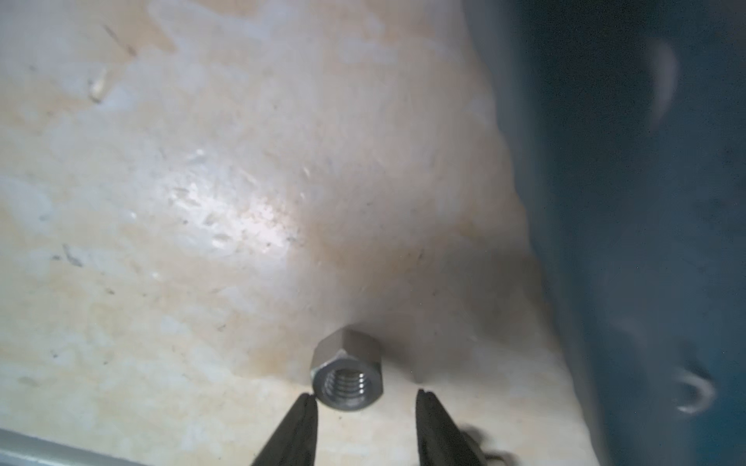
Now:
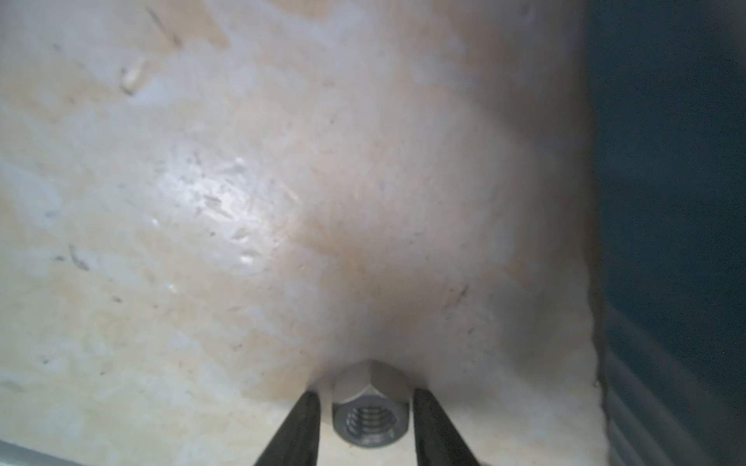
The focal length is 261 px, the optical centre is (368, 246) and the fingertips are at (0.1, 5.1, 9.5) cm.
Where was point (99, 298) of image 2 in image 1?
[95, 292]
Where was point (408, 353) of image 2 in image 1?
[380, 320]
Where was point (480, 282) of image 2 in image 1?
[435, 244]
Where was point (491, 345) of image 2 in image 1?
[456, 306]
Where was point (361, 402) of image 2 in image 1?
[335, 366]
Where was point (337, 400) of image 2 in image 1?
[315, 367]
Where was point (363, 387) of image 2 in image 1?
[336, 352]
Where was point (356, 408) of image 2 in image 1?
[332, 372]
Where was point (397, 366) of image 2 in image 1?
[371, 334]
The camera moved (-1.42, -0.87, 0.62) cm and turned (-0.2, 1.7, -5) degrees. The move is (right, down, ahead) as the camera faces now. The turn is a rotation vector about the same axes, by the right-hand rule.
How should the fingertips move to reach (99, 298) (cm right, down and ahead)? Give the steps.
Match in image 1: (95, 292)
Lens distortion: small
With the camera's turn undone = (95, 292) rotated by (0.2, -1.7, 5) degrees = (75, 267)
Disparity in y = 267 - 298 = -31 px
Pixels from centre = 267 - 246 = 21 px
Depth = (focal length × move down - pixels from centre × move ahead) / disparity = (261 × (-0.87) - 21 × 0.62) / (-31) = (-227.07 - 13.02) / (-31) = -240.09 / (-31) = 7.7 cm
Right of the camera = (x - centre x) × depth / focal length = (99 - 368) × 7.7 / 261 = -7.9 cm
Down from the camera = (y - centre y) × depth / focal length = (298 - 246) × 7.7 / 261 = 1.5 cm
Offset = (right, down, depth) - fingertips = (-7.9, 1.5, 7.7) - (0.1, 5.1, 9.5) = (-8.0, -3.6, -1.8) cm
Would the fingertips close on that exact spot? no
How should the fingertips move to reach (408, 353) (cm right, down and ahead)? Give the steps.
Match in image 1: (380, 320)
Lens distortion: small
With the camera's turn undone = (380, 320) rotated by (0.2, -1.7, 5) degrees = (366, 319)
Disparity in x = 366 - 408 = -42 px
Pixels from centre = 366 - 368 = -2 px
Depth = (focal length × move right - pixels from centre × move ahead) / disparity = (261 × (-1.42) - (-2) × 0.62) / (-42) = (-370.62 - (-1.24)) / (-42) = -369.38 / (-42) = 8.8 cm
Right of the camera ≈ 1.4 cm
Down from the camera ≈ 3.3 cm
Offset = (right, down, depth) - fingertips = (1.4, 3.3, 8.8) - (0.1, 5.1, 9.5) = (1.3, -1.8, -0.7) cm
Would the fingertips close on that exact spot? no
